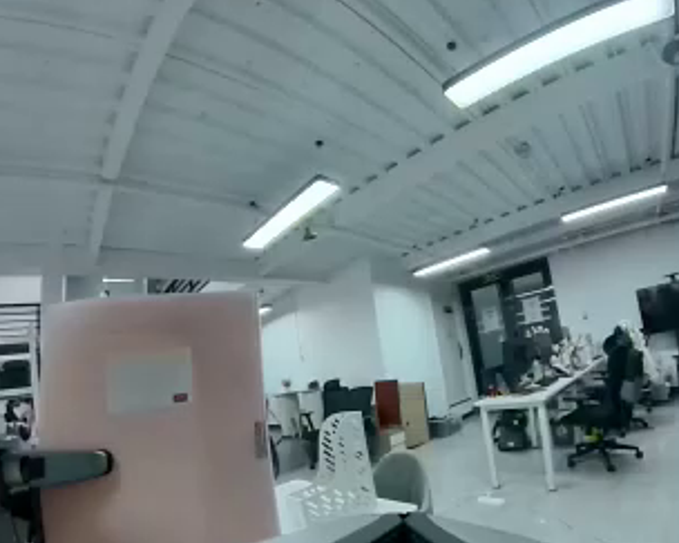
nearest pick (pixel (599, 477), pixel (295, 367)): pixel (599, 477)
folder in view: yes
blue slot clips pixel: no blue slot clips in this image
